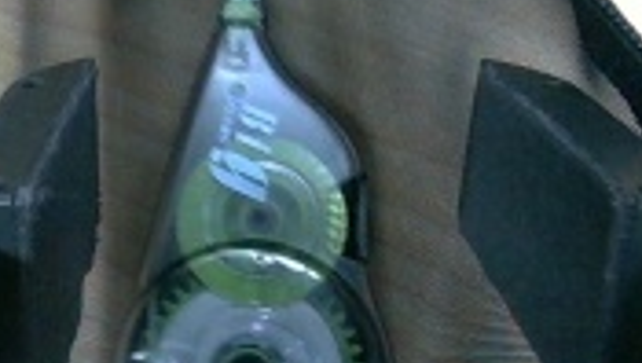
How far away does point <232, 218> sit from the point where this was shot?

roughly 13.8 cm

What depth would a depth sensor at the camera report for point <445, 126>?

roughly 16.7 cm

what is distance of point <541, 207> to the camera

roughly 8.9 cm

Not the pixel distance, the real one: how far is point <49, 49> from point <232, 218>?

roughly 6.2 cm

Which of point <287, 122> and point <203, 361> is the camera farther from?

point <287, 122>

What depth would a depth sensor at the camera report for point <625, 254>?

roughly 7.7 cm

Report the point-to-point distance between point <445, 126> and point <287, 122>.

roughly 3.6 cm

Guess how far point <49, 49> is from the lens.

roughly 16.5 cm

